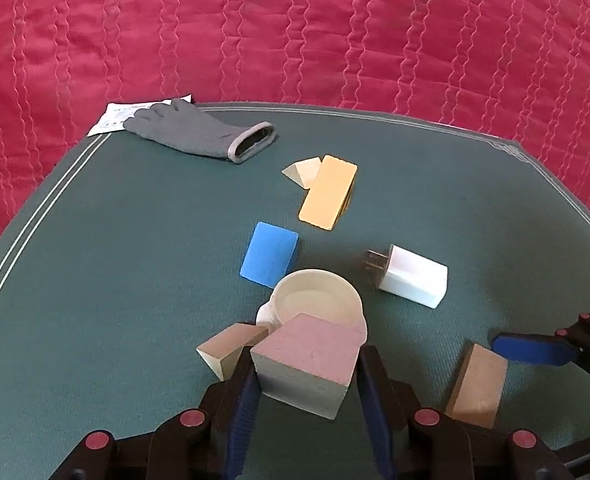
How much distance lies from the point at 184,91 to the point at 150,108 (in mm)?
88

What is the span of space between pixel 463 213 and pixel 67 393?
1.195ft

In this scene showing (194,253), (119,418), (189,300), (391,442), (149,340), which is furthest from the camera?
(194,253)

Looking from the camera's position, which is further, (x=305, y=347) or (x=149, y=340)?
(x=149, y=340)

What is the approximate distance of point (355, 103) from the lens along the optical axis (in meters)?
0.530

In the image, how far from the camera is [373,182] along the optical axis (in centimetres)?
33.4

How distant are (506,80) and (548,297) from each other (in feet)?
1.648

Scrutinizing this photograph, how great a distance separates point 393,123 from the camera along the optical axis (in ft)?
1.633

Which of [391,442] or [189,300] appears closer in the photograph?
[391,442]

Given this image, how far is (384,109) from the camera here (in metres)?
0.540

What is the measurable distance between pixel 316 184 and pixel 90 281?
190 millimetres

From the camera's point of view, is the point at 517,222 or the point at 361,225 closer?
the point at 361,225

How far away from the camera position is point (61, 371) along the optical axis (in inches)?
5.79

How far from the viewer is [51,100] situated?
0.428 metres

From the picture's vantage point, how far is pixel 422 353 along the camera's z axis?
0.596ft

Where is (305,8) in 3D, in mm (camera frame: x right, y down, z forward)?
(11, -362, 425)

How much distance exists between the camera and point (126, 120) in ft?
1.277

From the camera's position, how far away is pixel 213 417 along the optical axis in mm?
79

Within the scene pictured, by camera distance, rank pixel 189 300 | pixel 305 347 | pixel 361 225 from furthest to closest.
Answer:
pixel 361 225 > pixel 189 300 > pixel 305 347

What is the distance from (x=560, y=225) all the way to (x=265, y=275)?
38.8 cm

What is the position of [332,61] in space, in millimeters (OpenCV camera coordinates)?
(58, -293, 483)

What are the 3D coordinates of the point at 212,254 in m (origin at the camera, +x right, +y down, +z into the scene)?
(-0.059, 0.010, 0.233)

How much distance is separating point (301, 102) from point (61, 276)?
1.461 feet
